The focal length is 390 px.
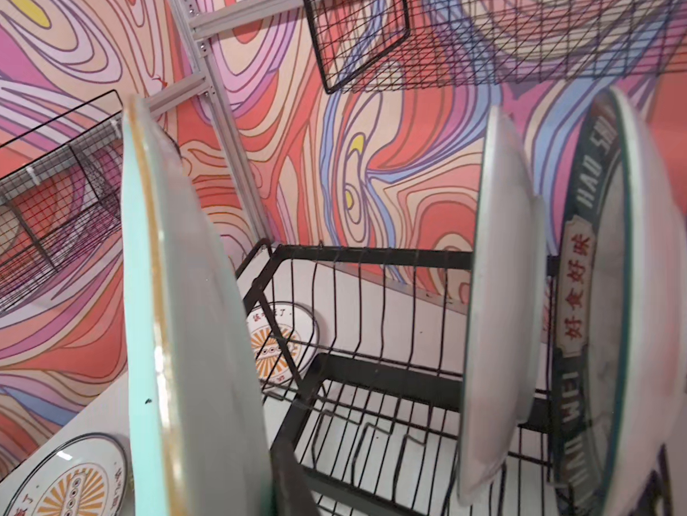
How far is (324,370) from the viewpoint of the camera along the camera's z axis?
1.787 feet

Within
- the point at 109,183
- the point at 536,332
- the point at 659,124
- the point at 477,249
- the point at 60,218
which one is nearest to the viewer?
the point at 477,249

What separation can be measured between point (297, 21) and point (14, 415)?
0.79 meters

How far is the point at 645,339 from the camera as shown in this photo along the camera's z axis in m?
0.14

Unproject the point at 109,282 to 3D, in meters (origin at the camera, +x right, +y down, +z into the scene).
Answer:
(-0.449, 0.046, 0.660)

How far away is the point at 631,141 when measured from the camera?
0.16 metres

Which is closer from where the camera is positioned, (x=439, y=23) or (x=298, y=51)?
(x=439, y=23)

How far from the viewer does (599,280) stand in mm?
289

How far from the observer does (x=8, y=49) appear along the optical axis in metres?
0.46

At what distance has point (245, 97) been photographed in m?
0.72

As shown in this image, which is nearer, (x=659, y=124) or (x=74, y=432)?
(x=659, y=124)

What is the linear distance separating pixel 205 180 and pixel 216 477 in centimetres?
79.4

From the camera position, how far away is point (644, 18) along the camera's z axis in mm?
403

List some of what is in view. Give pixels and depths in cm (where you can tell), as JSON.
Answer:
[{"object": "dark-lettered plate", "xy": [623, 318]}, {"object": "white plate", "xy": [497, 307], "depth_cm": 16.5}]

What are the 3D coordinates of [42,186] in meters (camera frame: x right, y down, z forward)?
(-0.484, -0.109, 0.521)

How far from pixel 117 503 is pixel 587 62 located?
70.7 centimetres

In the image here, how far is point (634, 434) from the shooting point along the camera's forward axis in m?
0.15

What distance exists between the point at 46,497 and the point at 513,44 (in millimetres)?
806
